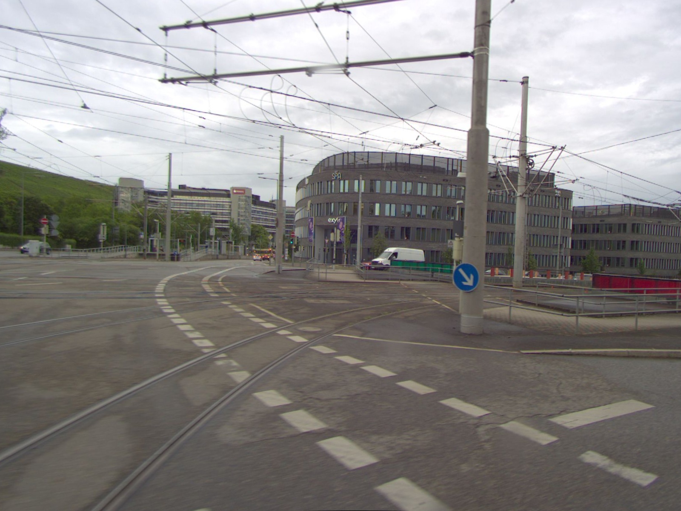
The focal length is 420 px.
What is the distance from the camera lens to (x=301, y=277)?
21733 mm

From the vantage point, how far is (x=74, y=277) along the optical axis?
12.0 meters

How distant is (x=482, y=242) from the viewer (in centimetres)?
875

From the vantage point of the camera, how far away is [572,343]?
700 centimetres

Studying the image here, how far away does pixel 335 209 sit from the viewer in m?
71.3

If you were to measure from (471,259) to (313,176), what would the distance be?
69.1 meters

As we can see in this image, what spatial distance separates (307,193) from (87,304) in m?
72.8

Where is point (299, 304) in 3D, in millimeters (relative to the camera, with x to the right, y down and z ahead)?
(-953, 1121, 9989)

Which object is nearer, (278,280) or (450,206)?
(278,280)

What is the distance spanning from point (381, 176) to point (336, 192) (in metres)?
7.95

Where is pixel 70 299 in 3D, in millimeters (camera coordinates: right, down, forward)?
(-4572, 723, 7321)

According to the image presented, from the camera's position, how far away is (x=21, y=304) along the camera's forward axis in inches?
256

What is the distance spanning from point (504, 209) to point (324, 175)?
32.9 m

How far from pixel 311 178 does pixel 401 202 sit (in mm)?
17897

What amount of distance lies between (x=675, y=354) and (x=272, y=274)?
17539 mm

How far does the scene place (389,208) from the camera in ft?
229

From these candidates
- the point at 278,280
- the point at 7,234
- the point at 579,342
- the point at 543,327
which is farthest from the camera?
the point at 7,234

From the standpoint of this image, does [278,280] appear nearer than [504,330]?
No

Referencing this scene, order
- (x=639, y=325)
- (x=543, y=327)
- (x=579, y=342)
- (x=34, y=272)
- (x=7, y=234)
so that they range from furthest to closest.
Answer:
(x=7, y=234), (x=34, y=272), (x=639, y=325), (x=543, y=327), (x=579, y=342)

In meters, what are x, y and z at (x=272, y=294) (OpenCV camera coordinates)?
(-1.85, 1.03, 11.46)

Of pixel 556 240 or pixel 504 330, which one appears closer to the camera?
pixel 504 330

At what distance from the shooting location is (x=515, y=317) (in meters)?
11.1

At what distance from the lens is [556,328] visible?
30.2ft
